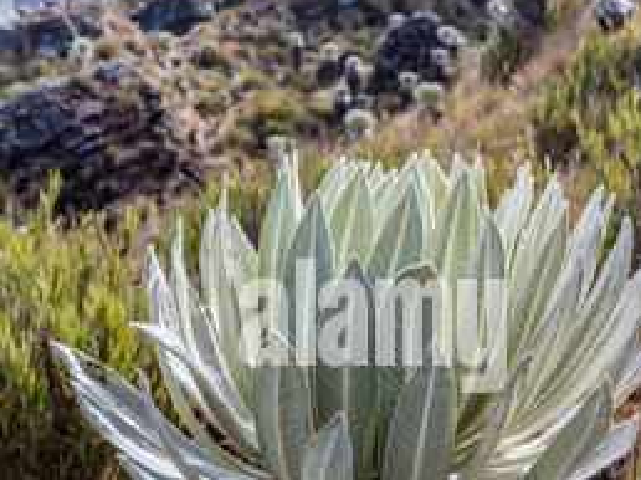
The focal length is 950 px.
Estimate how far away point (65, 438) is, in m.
2.168
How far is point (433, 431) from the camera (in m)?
1.239
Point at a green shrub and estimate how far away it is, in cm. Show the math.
Pixel: (587, 90)
Endpoints: (535, 150), (637, 33)
Span in the image = √((637 − 535)² + (150 − 33)²) = 155 px
Real span ≈ 68.6 cm
Depth = focal length × real span ÷ span in the image = 950 × 68.6 ÷ 155 = 420.5 cm
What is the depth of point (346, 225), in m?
1.394
